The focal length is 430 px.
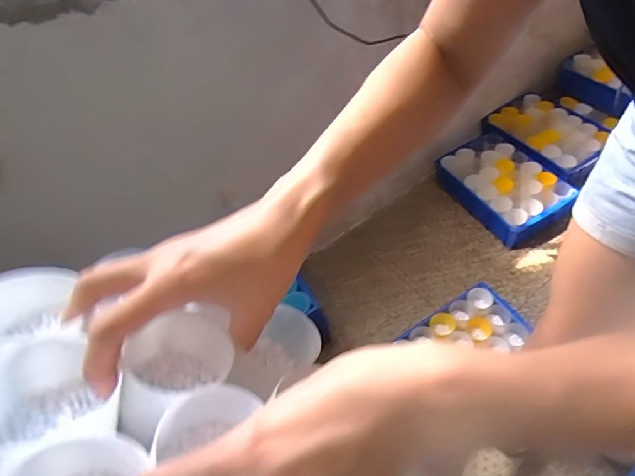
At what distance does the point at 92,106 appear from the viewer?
2.936 feet

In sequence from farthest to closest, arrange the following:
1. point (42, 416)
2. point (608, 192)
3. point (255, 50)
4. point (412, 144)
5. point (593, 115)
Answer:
point (593, 115) > point (255, 50) > point (608, 192) > point (412, 144) > point (42, 416)

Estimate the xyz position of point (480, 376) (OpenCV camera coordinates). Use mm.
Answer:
(74, 62, 185)

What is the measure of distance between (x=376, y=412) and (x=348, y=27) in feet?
3.28

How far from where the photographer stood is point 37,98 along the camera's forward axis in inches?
32.08

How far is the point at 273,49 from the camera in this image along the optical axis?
982 millimetres

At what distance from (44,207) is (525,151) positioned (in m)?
1.30

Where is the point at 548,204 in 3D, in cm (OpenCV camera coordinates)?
(69.0, -9.9, 118.7)

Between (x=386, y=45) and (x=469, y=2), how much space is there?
0.81 m

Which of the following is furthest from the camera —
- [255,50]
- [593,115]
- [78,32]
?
[593,115]

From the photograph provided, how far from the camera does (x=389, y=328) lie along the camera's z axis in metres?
1.17

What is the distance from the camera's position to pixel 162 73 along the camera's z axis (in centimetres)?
91.6

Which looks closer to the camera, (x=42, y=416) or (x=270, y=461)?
(x=270, y=461)

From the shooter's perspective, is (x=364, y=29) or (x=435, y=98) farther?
(x=364, y=29)

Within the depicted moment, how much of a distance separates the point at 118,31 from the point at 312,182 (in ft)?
2.25

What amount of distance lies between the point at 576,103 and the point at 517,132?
254 millimetres

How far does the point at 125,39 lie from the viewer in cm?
81.3

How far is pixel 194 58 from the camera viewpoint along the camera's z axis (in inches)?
36.21

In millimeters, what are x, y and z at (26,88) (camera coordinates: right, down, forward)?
(-468, -249, 788)

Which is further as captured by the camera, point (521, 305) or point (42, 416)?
point (521, 305)

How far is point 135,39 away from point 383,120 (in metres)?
0.68

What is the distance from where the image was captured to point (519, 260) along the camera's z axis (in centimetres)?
120.7

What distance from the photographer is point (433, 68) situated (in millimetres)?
335
